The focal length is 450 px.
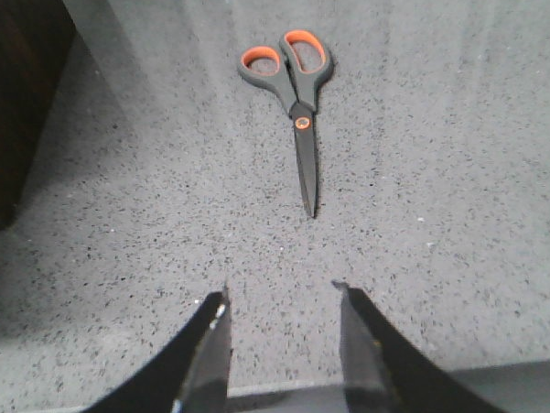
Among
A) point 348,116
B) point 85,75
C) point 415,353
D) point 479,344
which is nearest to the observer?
point 415,353

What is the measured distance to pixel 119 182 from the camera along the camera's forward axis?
333 millimetres

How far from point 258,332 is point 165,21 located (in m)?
0.349

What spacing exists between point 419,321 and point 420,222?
0.214 ft

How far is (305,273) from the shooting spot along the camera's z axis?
0.269 m

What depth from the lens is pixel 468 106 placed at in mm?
331

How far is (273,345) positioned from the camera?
0.810 ft

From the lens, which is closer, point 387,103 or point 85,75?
point 387,103

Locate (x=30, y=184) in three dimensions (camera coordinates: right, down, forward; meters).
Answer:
(-0.183, -0.017, 0.343)

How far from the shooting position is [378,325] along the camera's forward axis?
0.306ft

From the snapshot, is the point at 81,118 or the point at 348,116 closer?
the point at 348,116

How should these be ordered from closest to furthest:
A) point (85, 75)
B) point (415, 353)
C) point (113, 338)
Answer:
point (415, 353) → point (113, 338) → point (85, 75)

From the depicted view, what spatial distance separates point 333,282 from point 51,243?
0.191 meters

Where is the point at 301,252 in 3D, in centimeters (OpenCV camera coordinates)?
(1.7, 2.8, 27.8)

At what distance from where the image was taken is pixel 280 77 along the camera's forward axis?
0.366 metres

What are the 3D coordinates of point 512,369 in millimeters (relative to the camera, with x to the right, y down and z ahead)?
(120, 83, 228)

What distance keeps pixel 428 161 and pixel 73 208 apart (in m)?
0.251

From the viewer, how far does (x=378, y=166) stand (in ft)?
1.017

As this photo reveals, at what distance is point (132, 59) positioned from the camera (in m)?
0.426

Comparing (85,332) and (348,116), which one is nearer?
(85,332)

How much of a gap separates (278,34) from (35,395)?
342 mm

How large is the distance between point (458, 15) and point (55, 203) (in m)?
0.372

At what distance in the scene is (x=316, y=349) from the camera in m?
0.243
